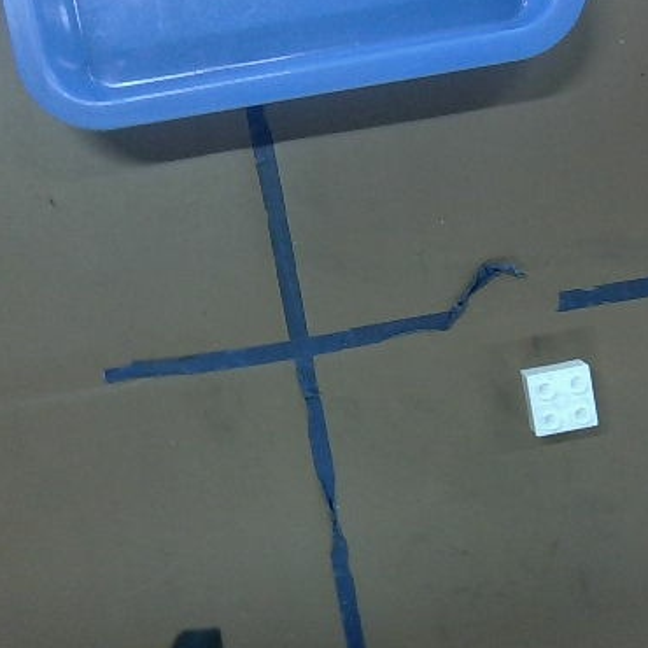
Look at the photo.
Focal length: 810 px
Q: To get rid of the part of the blue tray located at (135, 28) with a single half-width crop, which side should I cut away, left or right?
A: left
Q: Which side edge of the image, right or left, would the blue tray located at (135, 28) reach if pushed sideways along the longest route out?
A: right
Q: From the camera's view, which side of the gripper, left or right, is the same side the block located at (556, 389) is on?
A: right
